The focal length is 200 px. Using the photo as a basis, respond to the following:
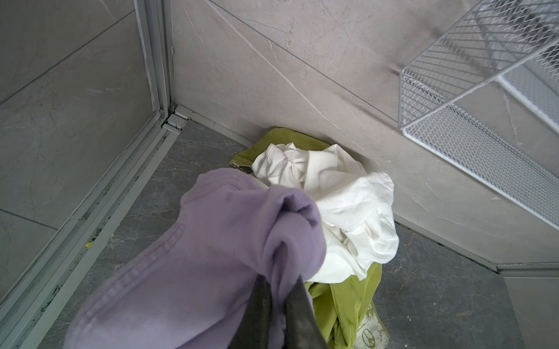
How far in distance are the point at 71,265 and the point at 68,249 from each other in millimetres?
29

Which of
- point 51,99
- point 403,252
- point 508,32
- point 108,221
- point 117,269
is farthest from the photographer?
point 403,252

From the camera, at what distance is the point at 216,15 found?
0.30 meters

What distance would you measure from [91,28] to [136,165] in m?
0.22

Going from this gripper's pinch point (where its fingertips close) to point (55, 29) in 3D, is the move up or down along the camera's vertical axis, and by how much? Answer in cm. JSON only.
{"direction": "up", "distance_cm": 18.0}

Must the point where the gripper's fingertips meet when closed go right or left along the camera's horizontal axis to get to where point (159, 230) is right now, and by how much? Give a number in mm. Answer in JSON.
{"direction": "left", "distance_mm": 204}

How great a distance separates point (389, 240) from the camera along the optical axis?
325 mm

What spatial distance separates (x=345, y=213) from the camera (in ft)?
0.94

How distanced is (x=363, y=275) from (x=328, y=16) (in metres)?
0.38

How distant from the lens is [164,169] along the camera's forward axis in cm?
37.5

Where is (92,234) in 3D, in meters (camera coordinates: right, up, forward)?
(-0.307, -0.105, 0.321)

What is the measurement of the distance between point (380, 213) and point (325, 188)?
102mm

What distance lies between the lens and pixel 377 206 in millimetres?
288

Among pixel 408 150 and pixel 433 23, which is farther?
pixel 408 150

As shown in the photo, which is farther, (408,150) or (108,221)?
(408,150)

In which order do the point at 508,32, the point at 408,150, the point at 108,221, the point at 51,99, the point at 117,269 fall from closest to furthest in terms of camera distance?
the point at 508,32
the point at 51,99
the point at 117,269
the point at 108,221
the point at 408,150

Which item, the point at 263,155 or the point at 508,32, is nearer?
the point at 508,32

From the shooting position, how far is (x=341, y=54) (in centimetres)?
29.5

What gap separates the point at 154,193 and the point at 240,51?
0.914 ft

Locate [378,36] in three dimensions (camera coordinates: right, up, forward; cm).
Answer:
(13.6, 16.5, 26.5)

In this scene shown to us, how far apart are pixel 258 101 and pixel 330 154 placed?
6.95 inches

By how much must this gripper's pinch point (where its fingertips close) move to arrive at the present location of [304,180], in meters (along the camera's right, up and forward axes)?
(0.045, 0.028, 0.244)

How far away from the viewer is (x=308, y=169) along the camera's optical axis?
12.84 inches

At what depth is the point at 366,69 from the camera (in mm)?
301

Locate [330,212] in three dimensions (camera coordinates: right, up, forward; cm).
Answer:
(7.7, -6.4, 29.1)

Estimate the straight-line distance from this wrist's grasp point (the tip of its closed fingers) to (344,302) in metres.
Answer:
0.30

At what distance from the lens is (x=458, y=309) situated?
52.9cm
